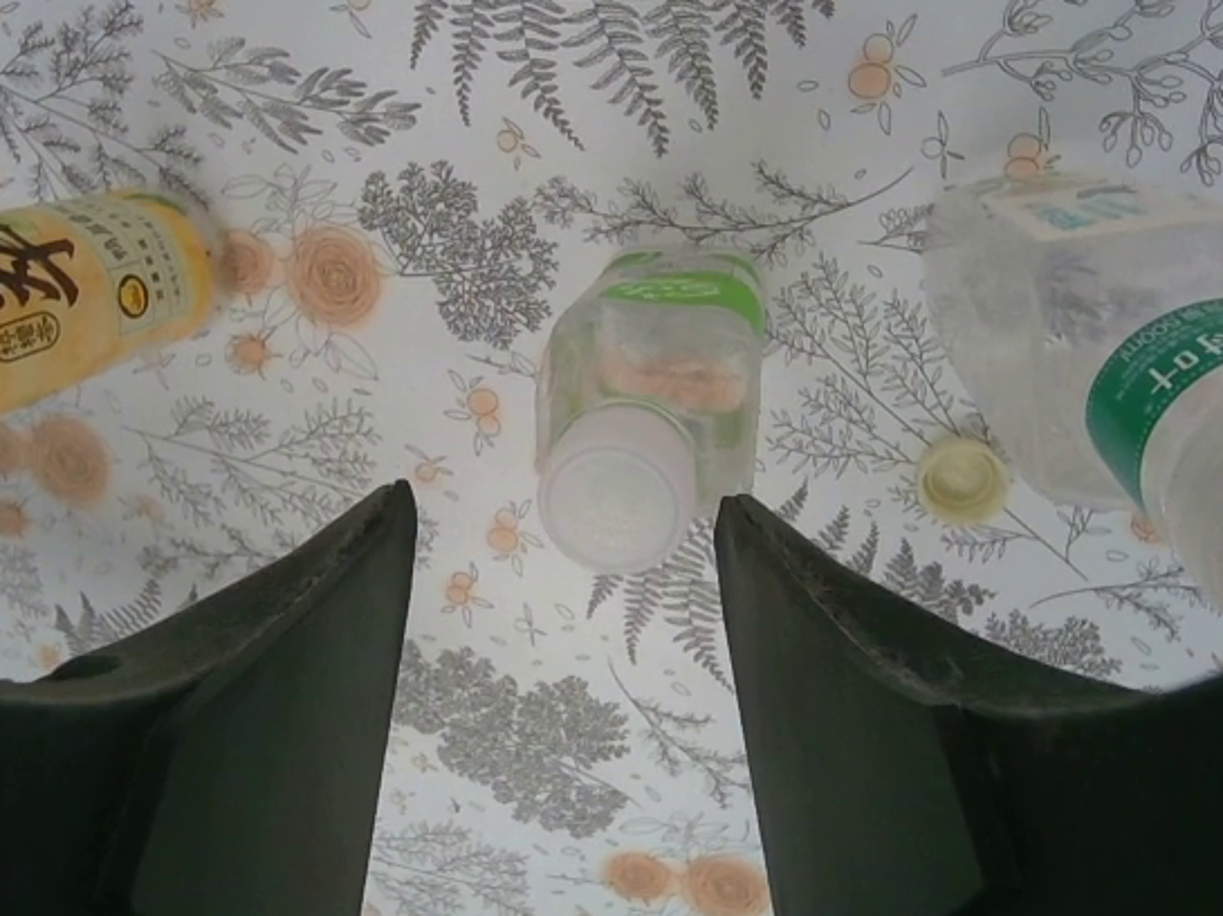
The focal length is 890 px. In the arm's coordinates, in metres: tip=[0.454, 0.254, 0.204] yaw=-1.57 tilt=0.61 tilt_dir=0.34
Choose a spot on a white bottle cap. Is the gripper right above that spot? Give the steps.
White bottle cap: pixel (618, 479)
Spot straight below the gripper: (602, 442)
Gap right in the picture ≈ 0.003 m
Gap up in the picture ≈ -0.007 m
Picture right, in the arm's axes = (cos(yaw), sin(yaw)) = (cos(-1.57), sin(-1.57)) = (0.001, -1.000)
Picture up, in the arm's axes = (-sin(yaw), cos(yaw)) = (1.000, 0.001)
Move = gap right × picture right + gap up × picture up = 0.003 × (0.001, -1.000) + (-0.007) × (1.000, 0.001) = (-0.007, -0.003) m
Goal = tip + move = (0.454, 0.254) + (-0.007, -0.003) = (0.447, 0.251) m
Length of the move = √((-0.007)² + (-0.003)²) = 0.008 m
Lined up (within 0.02 m)? 0.008 < 0.02, so yes
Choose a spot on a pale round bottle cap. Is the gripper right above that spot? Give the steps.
Pale round bottle cap: pixel (961, 472)
Spot straight below the gripper: (602, 442)
Gap right in the picture ≈ 0.101 m
Gap up in the picture ≈ -0.060 m
Picture right, in the arm's axes = (cos(yaw), sin(yaw)) = (cos(-1.57), sin(-1.57)) = (0.001, -1.000)
Picture up, in the arm's axes = (-sin(yaw), cos(yaw)) = (1.000, 0.001)
Move = gap right × picture right + gap up × picture up = 0.101 × (0.001, -1.000) + (-0.060) × (1.000, 0.001) = (-0.060, -0.101) m
Goal = tip + move = (0.454, 0.254) + (-0.060, -0.101) = (0.394, 0.153) m
Length of the move = √((-0.060)² + (-0.101)²) = 0.117 m
Lined up (within 0.02 m)? 0.117 ≥ 0.02, so no
